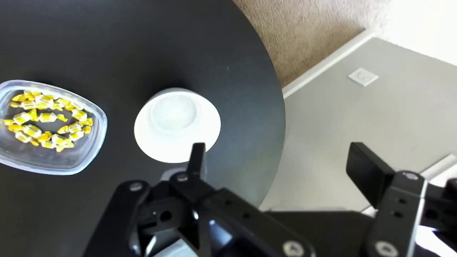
Edge to edge, the white bowl @ <178, 119> spans 16.1 centimetres.
